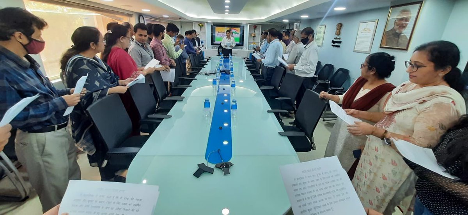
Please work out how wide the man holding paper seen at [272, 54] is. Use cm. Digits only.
47

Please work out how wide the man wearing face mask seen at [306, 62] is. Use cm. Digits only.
40

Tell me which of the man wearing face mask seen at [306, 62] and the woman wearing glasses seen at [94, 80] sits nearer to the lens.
woman wearing glasses

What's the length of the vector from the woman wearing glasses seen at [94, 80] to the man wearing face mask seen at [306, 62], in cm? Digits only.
284

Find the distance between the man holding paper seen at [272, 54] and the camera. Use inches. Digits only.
163

